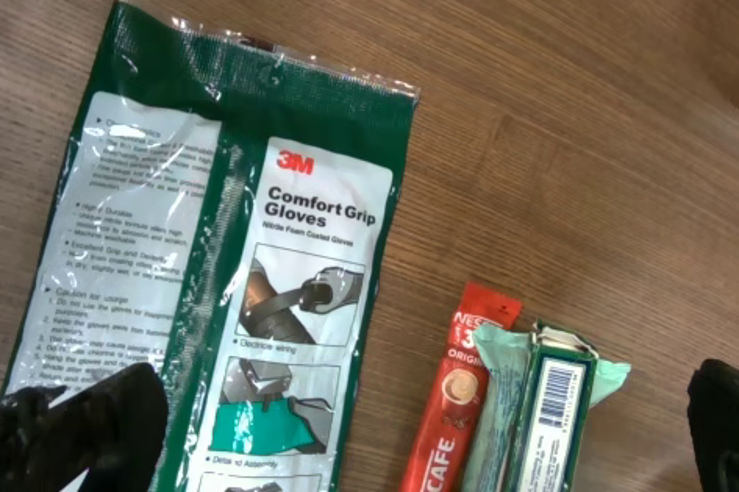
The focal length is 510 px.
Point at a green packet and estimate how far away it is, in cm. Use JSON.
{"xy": [230, 180], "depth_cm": 21.6}
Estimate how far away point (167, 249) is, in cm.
20.5
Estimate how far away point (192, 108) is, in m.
0.217
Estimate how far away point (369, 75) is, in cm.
25.4
